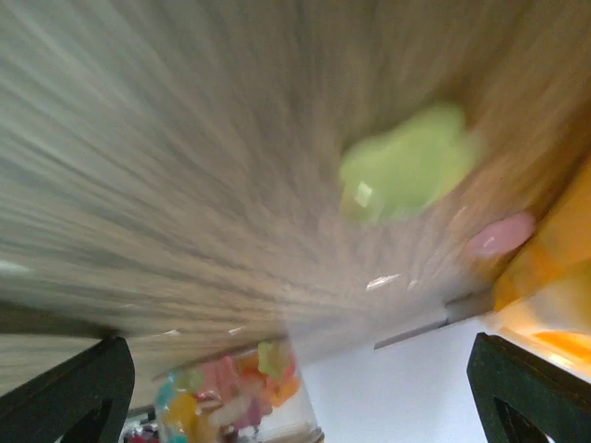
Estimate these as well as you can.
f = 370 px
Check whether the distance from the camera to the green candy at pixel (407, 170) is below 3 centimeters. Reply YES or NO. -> NO
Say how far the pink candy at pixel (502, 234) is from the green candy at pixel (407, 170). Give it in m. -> 0.084 meters
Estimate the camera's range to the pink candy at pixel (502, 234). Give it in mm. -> 123 millimeters
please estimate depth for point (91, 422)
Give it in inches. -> 3.2 inches
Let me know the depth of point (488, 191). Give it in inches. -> 3.3 inches
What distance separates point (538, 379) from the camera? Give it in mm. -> 67 millimeters
